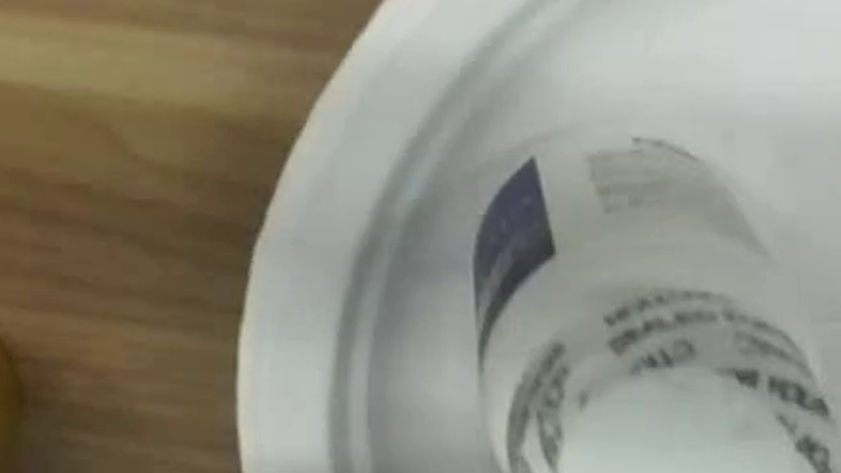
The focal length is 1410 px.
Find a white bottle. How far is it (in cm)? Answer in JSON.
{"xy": [654, 406], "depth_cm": 16.4}
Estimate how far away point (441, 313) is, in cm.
24.7
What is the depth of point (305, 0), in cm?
23.2
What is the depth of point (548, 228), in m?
0.195
